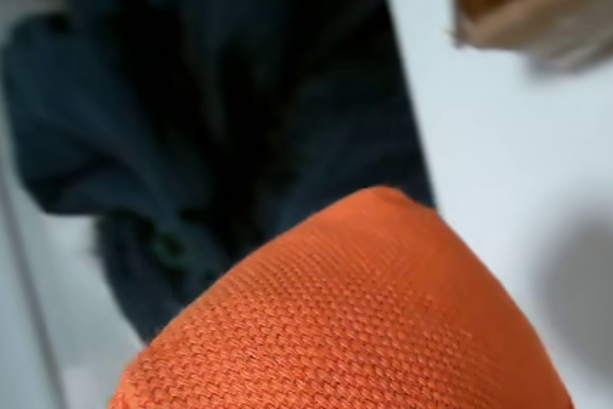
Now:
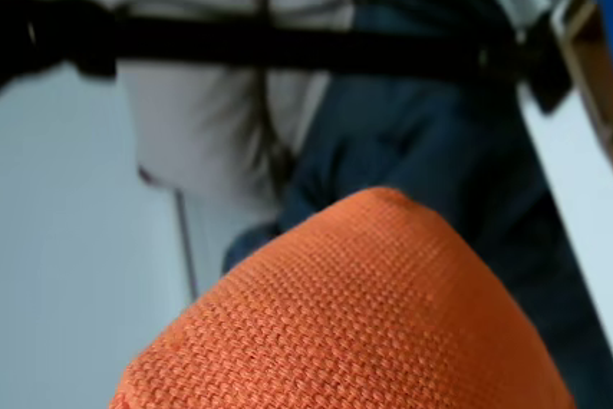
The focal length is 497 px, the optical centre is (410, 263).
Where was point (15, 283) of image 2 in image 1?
out of view
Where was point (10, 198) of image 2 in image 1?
out of view
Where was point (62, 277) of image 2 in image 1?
out of view
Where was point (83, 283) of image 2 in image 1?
out of view
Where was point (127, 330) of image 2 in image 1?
out of view
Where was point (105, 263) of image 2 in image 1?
out of view
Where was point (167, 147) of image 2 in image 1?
out of view
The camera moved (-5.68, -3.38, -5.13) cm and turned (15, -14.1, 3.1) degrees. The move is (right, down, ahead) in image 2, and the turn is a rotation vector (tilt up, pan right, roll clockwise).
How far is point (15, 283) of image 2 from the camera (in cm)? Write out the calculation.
Match in image 1: out of view, so can't triangulate
Depth ≈ 81.5 cm
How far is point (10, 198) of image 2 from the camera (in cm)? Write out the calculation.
Match in image 1: out of view, so can't triangulate
Depth ≈ 83.5 cm
